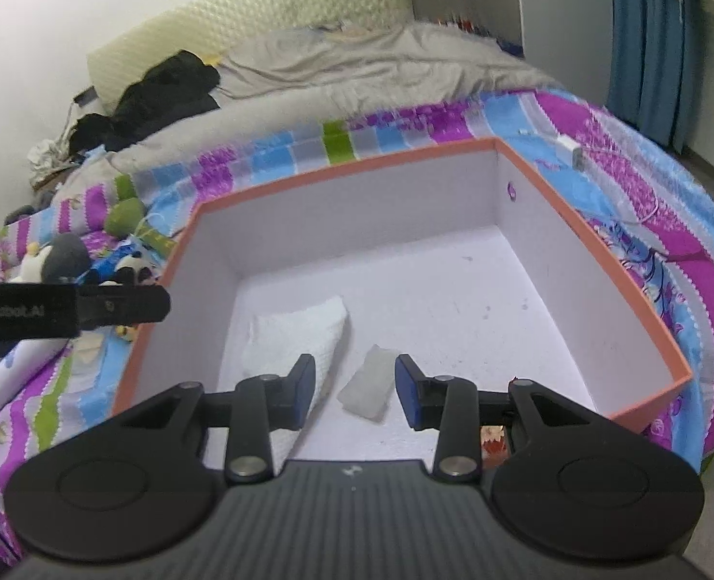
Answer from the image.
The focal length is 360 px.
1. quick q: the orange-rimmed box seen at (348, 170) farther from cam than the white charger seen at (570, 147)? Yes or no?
no
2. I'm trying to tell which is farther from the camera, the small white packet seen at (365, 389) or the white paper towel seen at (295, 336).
white paper towel
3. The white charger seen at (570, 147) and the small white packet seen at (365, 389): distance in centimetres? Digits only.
47.3
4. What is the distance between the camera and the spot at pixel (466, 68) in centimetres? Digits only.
66.1
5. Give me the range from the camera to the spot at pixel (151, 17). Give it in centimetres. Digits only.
127.2
